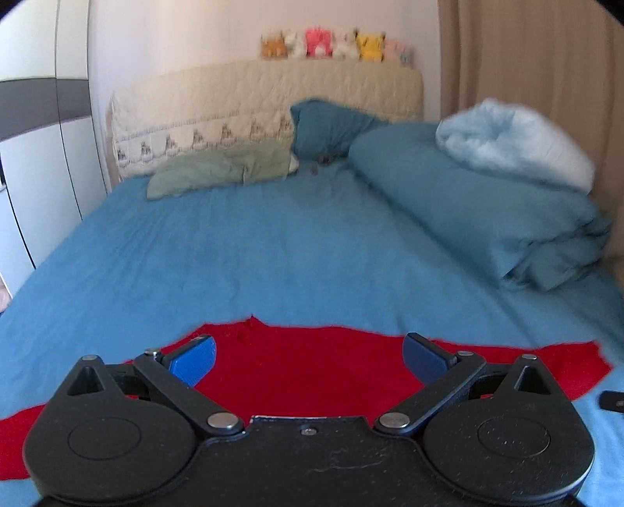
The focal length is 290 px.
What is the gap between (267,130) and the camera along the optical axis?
1.359 m

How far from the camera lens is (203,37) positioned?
114.1 centimetres

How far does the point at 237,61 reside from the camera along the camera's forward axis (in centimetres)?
118.8

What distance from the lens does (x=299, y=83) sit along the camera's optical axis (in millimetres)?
1271

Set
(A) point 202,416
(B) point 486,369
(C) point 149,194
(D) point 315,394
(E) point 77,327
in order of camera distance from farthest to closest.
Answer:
1. (C) point 149,194
2. (E) point 77,327
3. (D) point 315,394
4. (B) point 486,369
5. (A) point 202,416

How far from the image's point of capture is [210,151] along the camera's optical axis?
1173mm

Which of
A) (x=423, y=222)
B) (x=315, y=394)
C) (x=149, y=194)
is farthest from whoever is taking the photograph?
(x=149, y=194)

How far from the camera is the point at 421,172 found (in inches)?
26.36

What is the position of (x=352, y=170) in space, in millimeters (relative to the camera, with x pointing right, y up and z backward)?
(180, 428, -1138)

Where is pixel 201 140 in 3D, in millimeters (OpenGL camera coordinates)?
(-575, 706, -1342)

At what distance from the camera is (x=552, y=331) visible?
0.380 metres

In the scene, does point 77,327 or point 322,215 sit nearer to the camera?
point 77,327

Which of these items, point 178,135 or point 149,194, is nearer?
point 149,194

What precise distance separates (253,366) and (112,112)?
177.5 cm

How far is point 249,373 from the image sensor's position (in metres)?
0.371

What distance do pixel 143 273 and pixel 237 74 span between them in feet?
3.959

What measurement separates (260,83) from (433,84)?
0.992 meters

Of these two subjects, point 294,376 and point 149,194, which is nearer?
point 294,376

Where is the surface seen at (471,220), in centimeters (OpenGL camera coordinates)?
(32.3, 10.6, -50.4)

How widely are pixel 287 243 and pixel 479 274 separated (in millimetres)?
433

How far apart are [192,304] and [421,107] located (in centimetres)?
160.5

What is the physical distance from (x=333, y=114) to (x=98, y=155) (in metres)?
1.419

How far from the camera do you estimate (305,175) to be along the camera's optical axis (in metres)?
1.123
